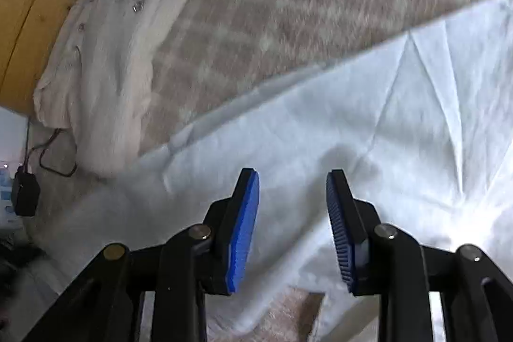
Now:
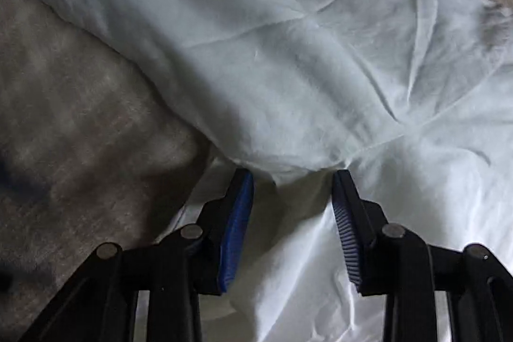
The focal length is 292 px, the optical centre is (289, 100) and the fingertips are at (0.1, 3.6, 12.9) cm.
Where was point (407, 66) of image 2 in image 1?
[452, 159]
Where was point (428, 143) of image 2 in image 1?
[492, 209]
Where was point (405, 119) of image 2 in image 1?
[466, 208]
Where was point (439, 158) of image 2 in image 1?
[506, 215]
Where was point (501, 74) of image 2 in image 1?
out of view
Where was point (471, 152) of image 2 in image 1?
out of view
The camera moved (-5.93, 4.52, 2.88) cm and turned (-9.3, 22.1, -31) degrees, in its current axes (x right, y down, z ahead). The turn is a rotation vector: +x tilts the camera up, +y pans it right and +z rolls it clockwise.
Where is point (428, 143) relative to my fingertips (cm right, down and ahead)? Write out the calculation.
Match in image 1: (492, 209)
Lens distortion: noticeable, but triangulation still works here
Without the rotation = (492, 209) rotated by (9.3, -22.1, 31) degrees = (298, 195)
Disparity in x = 298 - 428 = -130 px
Pixels from centre = 298 - 289 = 9 px
Depth = (focal length * move right - pixels from centre * move ahead) / disparity = (292 * (-5.93) - 9 * 2.88) / (-130) = (-1731.56 - 25.92) / (-130) = -1757.48 / (-130) = 13.5 cm
Right of the camera ≈ 7.1 cm
Down from the camera ≈ 2.2 cm
From the fingertips = (right, down, depth) - fingertips = (7.1, 2.2, 13.5) - (0.1, 3.6, 12.9) = (7.0, -1.4, 0.6) cm
Is that point where the fingertips would close? no
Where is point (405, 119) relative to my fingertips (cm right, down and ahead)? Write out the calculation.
Match in image 1: (466, 208)
Lens distortion: noticeable, but triangulation still works here
Without the rotation = (466, 208) rotated by (9.3, -22.1, 31) degrees = (281, 186)
Disparity in x = 281 - 405 = -124 px
Pixels from centre = 281 - 289 = -8 px
Depth = (focal length * move right - pixels from centre * move ahead) / disparity = (292 * (-5.93) - (-8) * 2.88) / (-124) = (-1731.56 - (-23.04)) / (-124) = -1708.52 / (-124) = 13.8 cm
Right of the camera ≈ 5.8 cm
Down from the camera ≈ 1.0 cm
From the fingertips = (right, down, depth) - fingertips = (5.8, 1.0, 13.8) - (0.1, 3.6, 12.9) = (5.7, -2.6, 0.9) cm
Is that point where the fingertips would close? no
